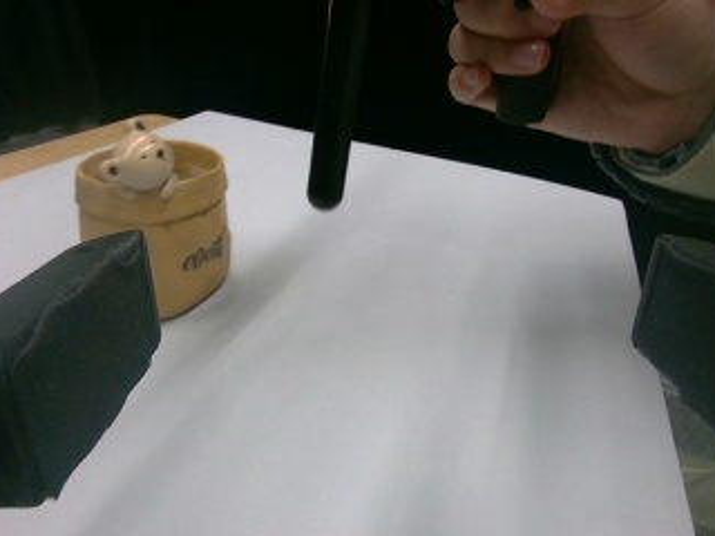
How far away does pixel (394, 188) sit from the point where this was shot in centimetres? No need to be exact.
47 centimeters

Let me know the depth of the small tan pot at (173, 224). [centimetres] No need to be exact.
25 centimeters

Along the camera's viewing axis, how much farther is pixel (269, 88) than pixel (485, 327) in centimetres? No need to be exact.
76 centimeters

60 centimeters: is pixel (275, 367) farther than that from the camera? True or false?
false

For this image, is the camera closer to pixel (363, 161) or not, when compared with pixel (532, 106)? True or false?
false

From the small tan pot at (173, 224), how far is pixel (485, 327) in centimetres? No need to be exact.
19 centimeters

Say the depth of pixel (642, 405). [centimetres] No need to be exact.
25 centimeters

